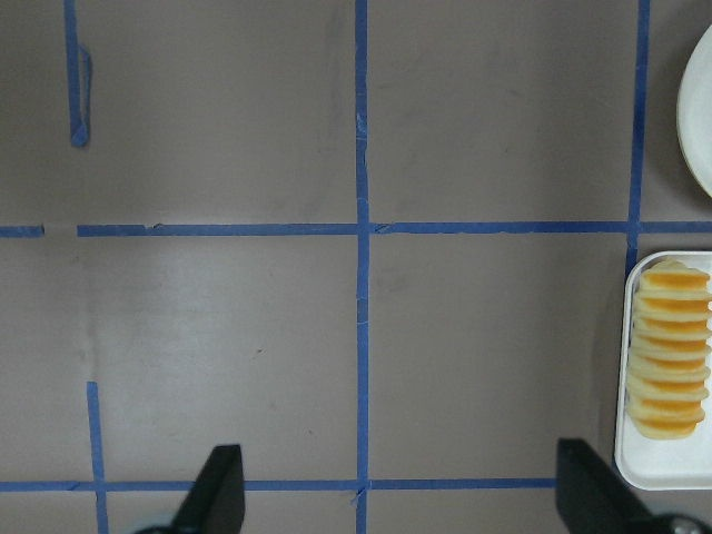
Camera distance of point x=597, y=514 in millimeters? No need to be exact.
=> about 120 mm
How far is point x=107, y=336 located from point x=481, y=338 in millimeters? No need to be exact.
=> about 336 mm
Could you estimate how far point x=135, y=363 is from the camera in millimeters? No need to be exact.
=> about 464 mm
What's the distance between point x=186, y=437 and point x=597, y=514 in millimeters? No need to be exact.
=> about 428 mm
